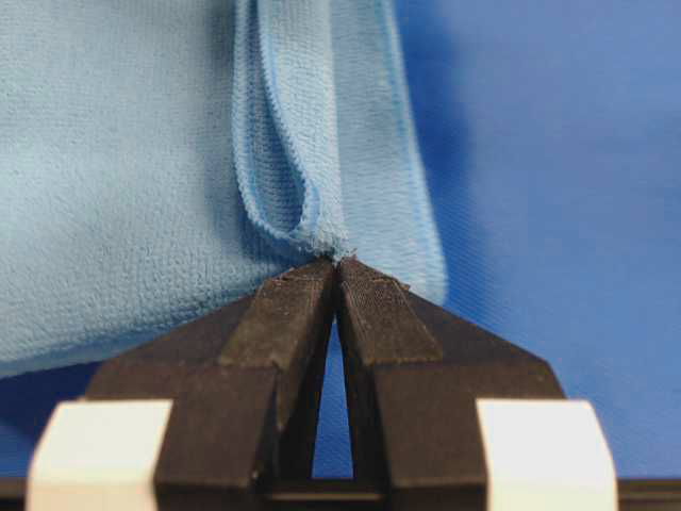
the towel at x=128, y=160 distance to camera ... 7.7 inches
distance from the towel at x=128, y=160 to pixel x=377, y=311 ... 4.2 inches
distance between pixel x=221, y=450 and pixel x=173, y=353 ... 0.9 inches
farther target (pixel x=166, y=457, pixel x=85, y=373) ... pixel x=85, y=373
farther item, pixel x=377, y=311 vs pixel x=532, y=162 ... pixel x=532, y=162
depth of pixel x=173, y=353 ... 3.8 inches
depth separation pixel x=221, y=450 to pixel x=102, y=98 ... 5.1 inches
